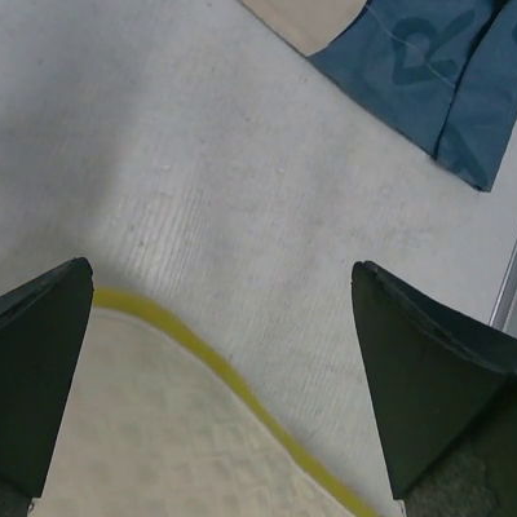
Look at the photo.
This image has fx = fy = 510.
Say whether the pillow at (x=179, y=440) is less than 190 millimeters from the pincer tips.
yes
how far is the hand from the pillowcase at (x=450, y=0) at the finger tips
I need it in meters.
0.264
